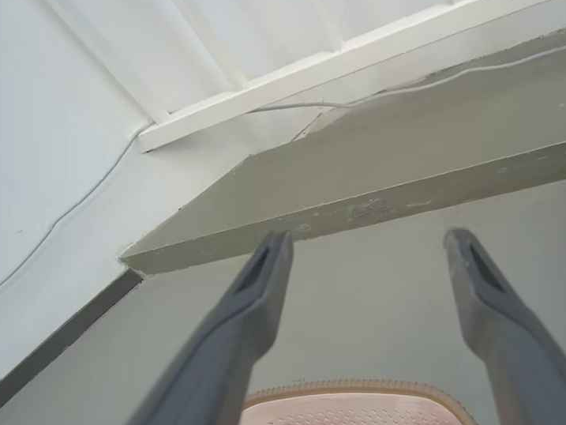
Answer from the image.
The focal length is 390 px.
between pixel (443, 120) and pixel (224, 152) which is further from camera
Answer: pixel (224, 152)
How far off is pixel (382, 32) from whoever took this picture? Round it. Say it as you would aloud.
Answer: twenty-three inches
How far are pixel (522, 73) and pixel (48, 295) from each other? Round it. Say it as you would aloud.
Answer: forty inches
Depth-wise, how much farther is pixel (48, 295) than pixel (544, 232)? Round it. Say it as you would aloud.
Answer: sixteen inches
